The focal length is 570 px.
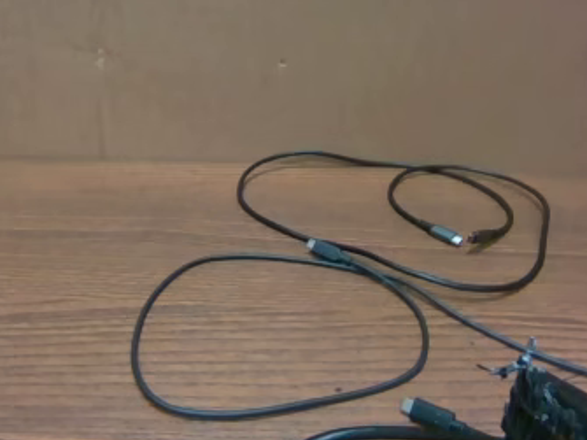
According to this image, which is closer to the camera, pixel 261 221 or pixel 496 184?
pixel 261 221

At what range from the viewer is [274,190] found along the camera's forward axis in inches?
22.70

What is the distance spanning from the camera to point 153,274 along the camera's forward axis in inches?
17.17

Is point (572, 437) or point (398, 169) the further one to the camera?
point (398, 169)

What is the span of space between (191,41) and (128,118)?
0.366ft

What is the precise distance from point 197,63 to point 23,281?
0.287 metres

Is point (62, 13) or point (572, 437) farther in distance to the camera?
point (62, 13)

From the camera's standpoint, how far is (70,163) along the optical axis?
0.611 meters

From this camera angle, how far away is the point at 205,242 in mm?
482

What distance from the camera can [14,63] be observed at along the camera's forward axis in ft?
1.880

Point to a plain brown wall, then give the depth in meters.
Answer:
[202,16], 0.560 meters

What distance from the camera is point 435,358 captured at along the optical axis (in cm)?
37.8

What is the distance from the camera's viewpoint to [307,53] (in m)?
0.583

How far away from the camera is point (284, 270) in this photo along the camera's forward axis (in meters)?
0.452

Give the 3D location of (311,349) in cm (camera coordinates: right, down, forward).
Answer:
(1.0, 8.3, 37.6)

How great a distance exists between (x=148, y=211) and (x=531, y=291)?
12.89 inches

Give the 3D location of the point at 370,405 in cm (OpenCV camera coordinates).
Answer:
(4.3, 10.6, 33.8)

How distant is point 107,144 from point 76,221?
0.149 m
